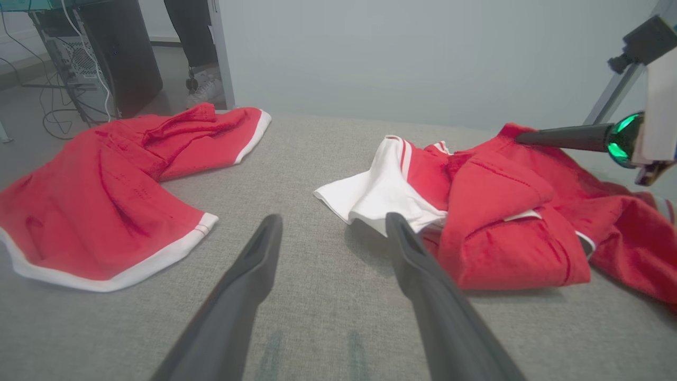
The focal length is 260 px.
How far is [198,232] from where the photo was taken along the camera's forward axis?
0.652 ft

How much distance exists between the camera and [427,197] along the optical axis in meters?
0.225

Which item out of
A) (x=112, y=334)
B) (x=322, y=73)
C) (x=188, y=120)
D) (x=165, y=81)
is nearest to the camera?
(x=112, y=334)

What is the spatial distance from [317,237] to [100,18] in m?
1.429

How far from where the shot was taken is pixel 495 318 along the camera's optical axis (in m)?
0.168

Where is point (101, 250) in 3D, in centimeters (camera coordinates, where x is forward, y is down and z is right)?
(17.5, 3.2, -16.4)

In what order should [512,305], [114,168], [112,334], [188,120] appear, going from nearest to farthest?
[112,334]
[512,305]
[114,168]
[188,120]

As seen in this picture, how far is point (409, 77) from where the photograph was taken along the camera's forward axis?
2.148 ft

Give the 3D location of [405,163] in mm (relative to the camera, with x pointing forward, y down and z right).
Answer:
(251, -39, 65)

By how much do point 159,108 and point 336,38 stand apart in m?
1.208

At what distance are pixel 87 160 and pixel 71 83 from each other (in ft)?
4.265

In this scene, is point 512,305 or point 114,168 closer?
point 512,305

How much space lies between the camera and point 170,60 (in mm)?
2036

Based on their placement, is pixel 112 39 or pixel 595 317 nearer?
pixel 595 317

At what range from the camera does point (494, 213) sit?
165mm

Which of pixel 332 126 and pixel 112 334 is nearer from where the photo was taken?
pixel 112 334

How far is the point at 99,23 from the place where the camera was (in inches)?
38.18

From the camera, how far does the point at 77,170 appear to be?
0.207 metres

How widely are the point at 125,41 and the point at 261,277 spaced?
1623mm

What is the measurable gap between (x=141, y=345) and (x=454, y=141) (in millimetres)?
392

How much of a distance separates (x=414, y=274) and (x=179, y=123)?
0.317 metres

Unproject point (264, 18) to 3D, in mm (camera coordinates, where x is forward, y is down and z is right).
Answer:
(606, -439, -174)

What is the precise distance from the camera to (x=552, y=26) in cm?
55.0
